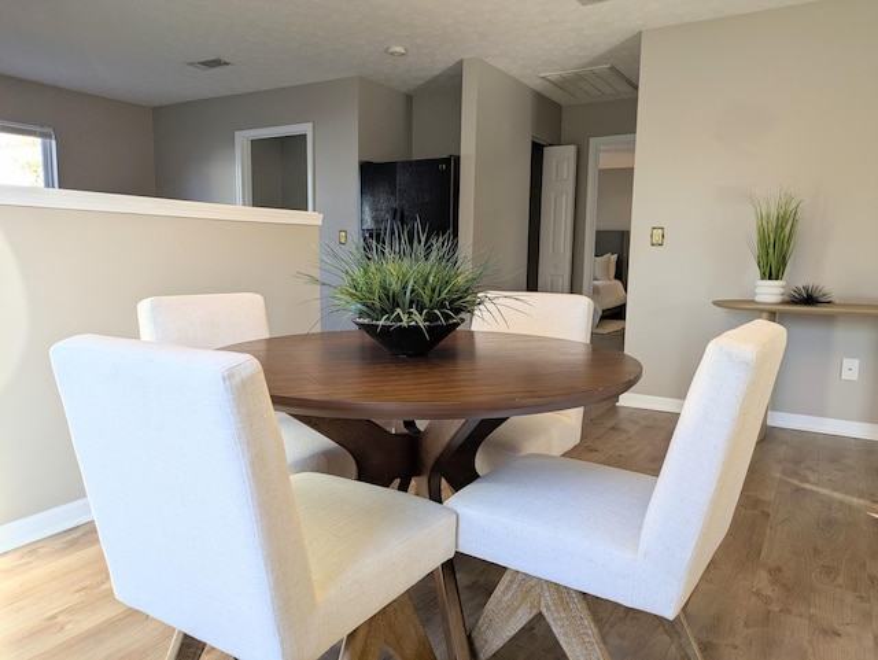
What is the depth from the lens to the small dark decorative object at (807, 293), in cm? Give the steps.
Edges: (786, 295), (831, 295)
Physical span across the line of sight: about 24.1 cm
Apparent span = 831 - 786 = 45 px
Focal length: about 610 px
Depth = focal length * physical span / apparent span = 610 * 24.1 / 45 = 326.7 cm
